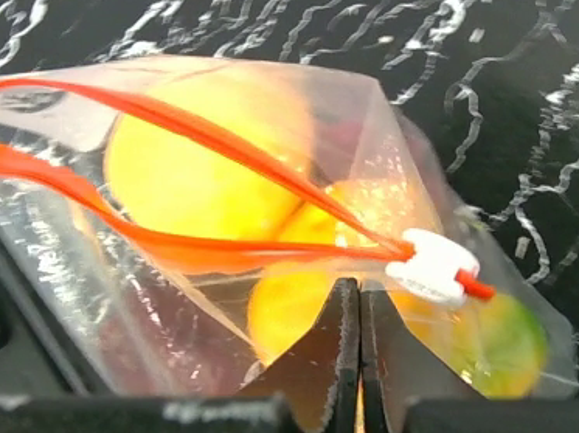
Estimate depth: pixel (575, 255). Give it in cm.
The depth of pixel (575, 255) is 28.8 cm.
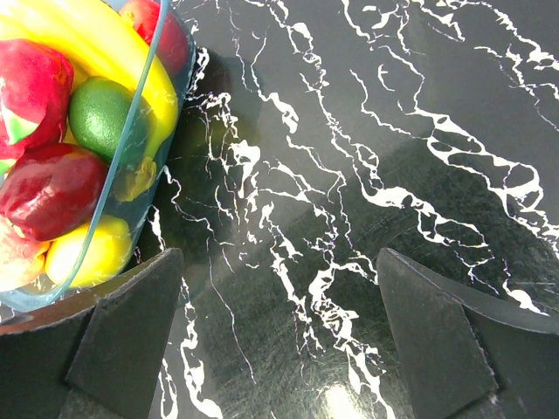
Estimate depth: pixel (300, 107). Give it in cm.
The depth of pixel (300, 107) is 30.2 cm.
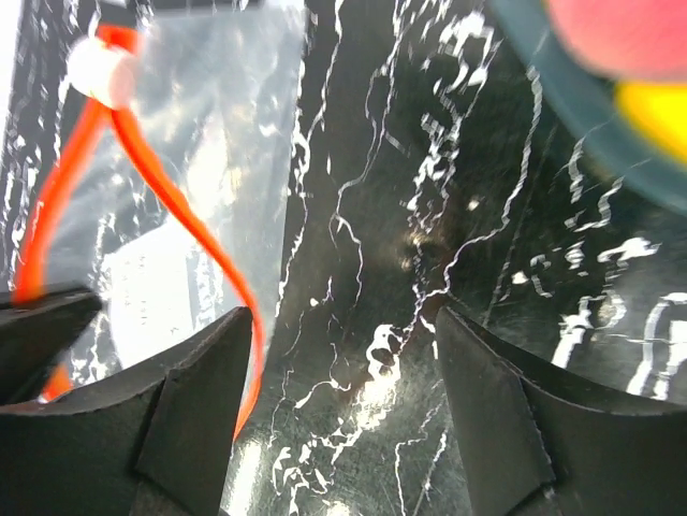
Estimate depth: pixel (171, 68). Give it in cm.
The depth of pixel (171, 68) is 36.1 cm.
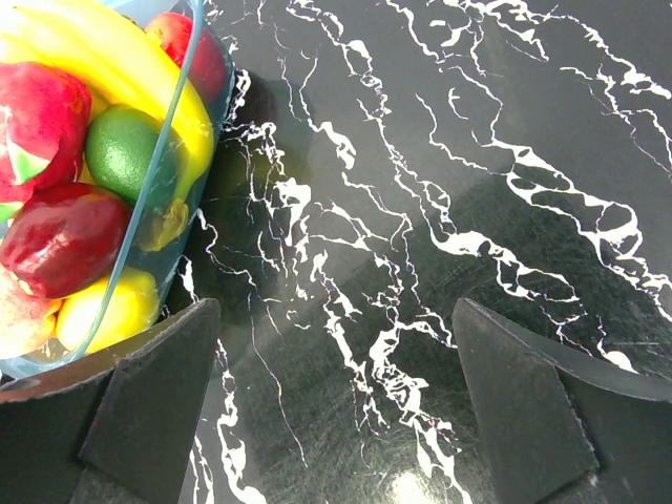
Estimate depth: pixel (342, 323). Give it in cm.
The depth of pixel (342, 323) is 27.6 cm.
